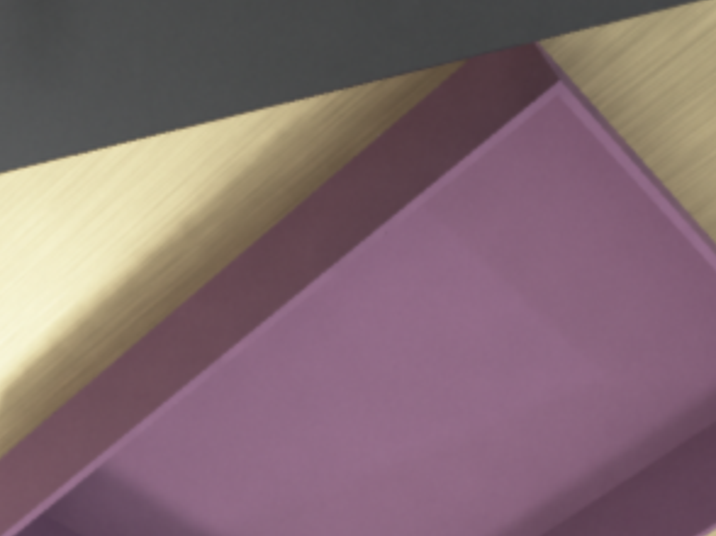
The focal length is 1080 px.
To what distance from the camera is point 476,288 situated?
257 millimetres

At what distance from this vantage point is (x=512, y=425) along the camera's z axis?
11.23 inches

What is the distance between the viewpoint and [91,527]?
0.286 m

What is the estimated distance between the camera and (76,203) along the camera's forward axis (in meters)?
0.232

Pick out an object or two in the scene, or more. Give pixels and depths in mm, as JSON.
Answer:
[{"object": "tray", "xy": [415, 422], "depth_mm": 280}]

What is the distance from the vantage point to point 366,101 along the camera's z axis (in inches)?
8.98

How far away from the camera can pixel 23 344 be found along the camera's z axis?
252 mm

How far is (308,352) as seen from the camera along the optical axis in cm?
26.1
